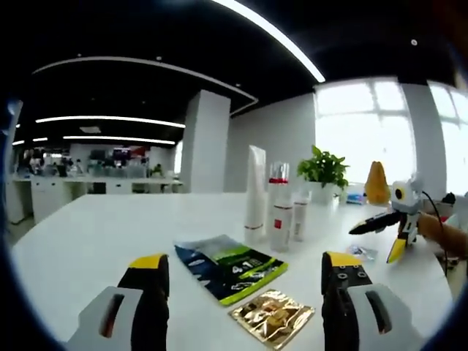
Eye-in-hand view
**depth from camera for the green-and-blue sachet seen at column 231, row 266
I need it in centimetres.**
19.7 centimetres.

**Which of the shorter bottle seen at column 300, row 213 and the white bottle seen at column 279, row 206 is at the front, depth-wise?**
The white bottle.

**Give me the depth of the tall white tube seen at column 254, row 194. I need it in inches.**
11.2 inches.

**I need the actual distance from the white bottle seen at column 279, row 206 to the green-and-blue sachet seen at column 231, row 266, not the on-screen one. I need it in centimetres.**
12.7 centimetres.

